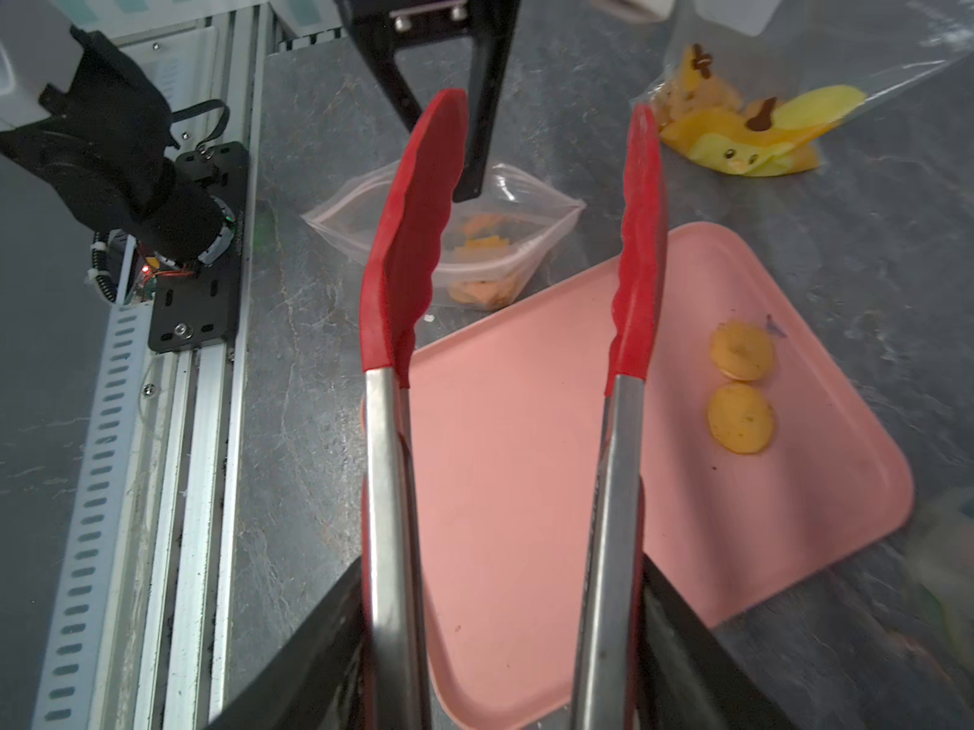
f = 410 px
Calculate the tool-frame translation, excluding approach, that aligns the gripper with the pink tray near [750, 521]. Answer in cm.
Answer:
15.1 cm to the right, then 11.1 cm down
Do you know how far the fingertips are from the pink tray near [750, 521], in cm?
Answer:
22.3 cm
